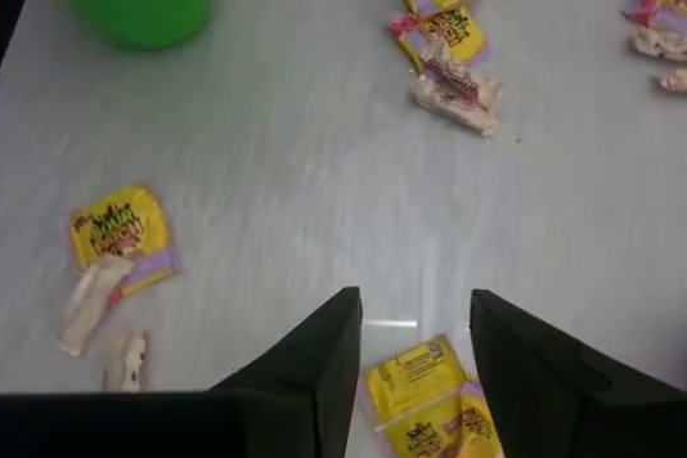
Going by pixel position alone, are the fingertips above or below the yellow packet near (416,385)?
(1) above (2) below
1
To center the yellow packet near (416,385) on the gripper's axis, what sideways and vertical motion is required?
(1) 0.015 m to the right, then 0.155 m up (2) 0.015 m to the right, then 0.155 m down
2
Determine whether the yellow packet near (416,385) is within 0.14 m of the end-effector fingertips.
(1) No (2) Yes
1
